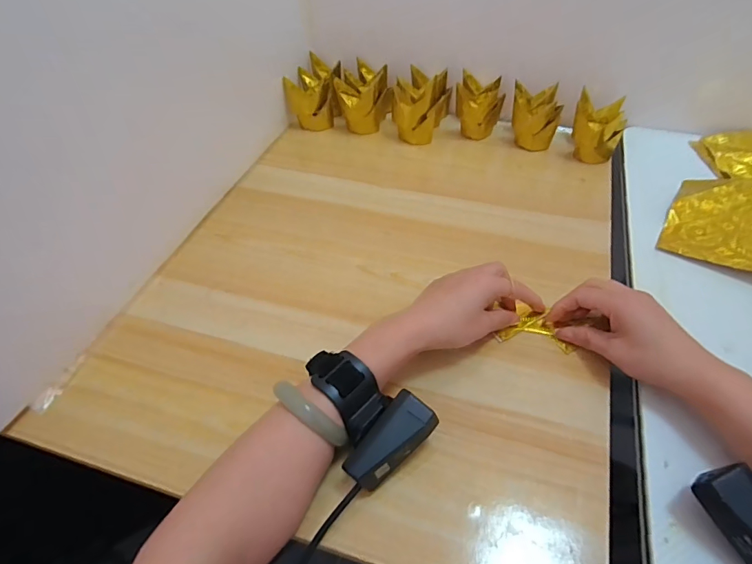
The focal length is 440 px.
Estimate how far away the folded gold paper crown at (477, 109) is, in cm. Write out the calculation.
Edge pixels: (467, 70), (467, 138)
Physical span ≈ 9.8 cm
Span in the image = 138 − 70 = 68 px
Depth = focal length × physical span / span in the image = 440 × 9.8 / 68 = 63.4 cm
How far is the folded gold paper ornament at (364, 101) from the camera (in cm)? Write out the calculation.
Edge pixels: (360, 58), (360, 135)
Physical span ≈ 11.3 cm
Span in the image = 135 − 58 = 77 px
Depth = focal length × physical span / span in the image = 440 × 11.3 / 77 = 64.6 cm
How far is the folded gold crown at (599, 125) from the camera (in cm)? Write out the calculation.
Edge pixels: (584, 87), (584, 162)
Physical span ≈ 10.1 cm
Span in the image = 162 − 87 = 75 px
Depth = focal length × physical span / span in the image = 440 × 10.1 / 75 = 59.3 cm
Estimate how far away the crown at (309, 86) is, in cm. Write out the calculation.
Edge pixels: (311, 51), (311, 131)
Physical span ≈ 11.9 cm
Span in the image = 131 − 51 = 80 px
Depth = focal length × physical span / span in the image = 440 × 11.9 / 80 = 65.5 cm
